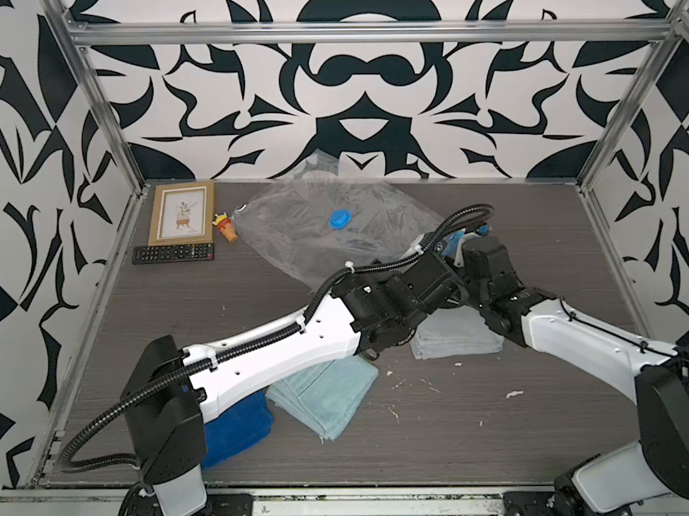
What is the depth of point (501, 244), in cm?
69.0
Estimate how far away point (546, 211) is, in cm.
119.9
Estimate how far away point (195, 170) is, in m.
1.241
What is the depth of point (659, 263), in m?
1.004
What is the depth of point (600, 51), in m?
1.001
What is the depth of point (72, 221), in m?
0.994
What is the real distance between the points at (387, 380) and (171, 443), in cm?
55.0
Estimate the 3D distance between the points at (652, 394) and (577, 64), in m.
0.793
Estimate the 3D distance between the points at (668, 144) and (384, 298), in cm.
78.9
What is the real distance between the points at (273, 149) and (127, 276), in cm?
45.3
